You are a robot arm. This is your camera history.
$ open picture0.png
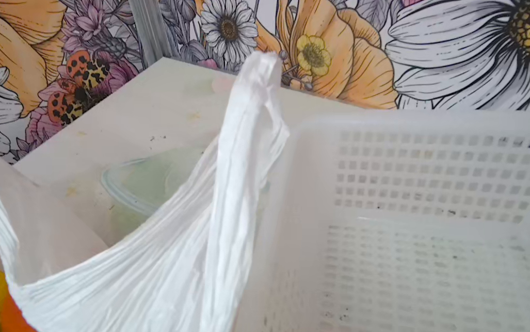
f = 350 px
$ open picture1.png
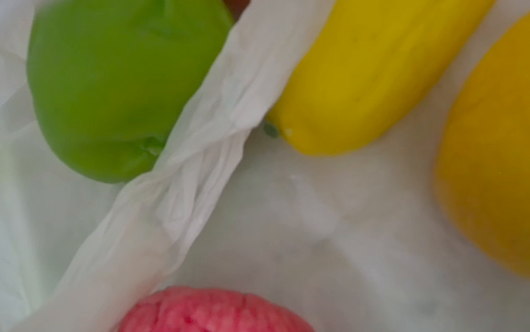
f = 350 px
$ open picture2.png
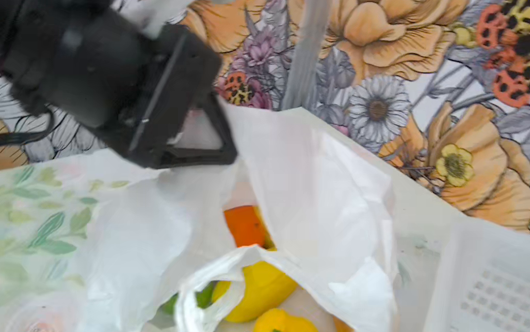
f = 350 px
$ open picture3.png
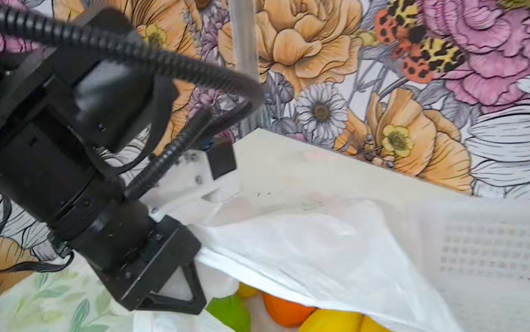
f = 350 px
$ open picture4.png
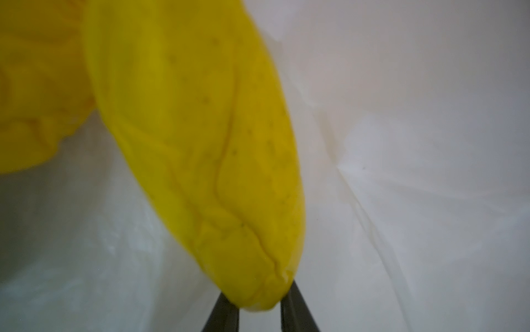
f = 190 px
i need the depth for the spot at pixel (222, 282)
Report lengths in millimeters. 89
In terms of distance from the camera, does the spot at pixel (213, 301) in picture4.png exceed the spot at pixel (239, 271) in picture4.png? yes
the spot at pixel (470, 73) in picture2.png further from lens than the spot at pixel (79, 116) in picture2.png yes
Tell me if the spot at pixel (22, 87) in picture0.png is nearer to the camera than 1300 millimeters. yes
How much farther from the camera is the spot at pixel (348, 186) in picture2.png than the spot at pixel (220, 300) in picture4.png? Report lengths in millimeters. 249
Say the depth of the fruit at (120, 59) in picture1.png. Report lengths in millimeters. 103
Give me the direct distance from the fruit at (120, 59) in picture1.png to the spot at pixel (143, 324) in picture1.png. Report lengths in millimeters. 73
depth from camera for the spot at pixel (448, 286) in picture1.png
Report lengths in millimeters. 118
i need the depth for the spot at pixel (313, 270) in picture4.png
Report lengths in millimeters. 172
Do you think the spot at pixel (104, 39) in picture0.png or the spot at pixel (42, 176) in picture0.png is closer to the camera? spot at pixel (42, 176) in picture0.png
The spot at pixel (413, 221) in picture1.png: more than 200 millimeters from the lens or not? no
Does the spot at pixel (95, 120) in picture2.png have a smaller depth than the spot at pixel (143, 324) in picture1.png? no
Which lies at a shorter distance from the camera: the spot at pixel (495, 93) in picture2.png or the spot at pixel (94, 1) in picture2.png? spot at pixel (94, 1) in picture2.png
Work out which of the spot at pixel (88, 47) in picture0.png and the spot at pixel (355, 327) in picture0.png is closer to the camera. spot at pixel (355, 327) in picture0.png
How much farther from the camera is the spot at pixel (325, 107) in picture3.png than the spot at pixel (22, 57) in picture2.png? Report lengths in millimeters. 650
